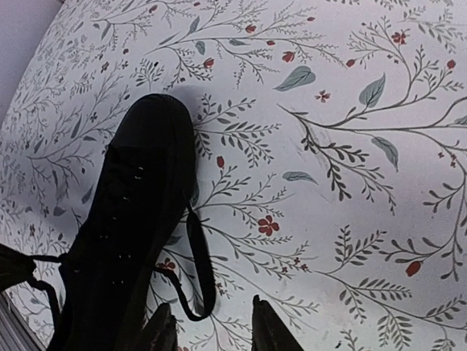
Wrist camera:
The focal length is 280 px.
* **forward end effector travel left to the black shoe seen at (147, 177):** 108 millimeters
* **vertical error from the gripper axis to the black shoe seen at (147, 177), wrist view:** 3 millimeters up
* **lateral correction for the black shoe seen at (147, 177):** left
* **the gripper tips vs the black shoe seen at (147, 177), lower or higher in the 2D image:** lower
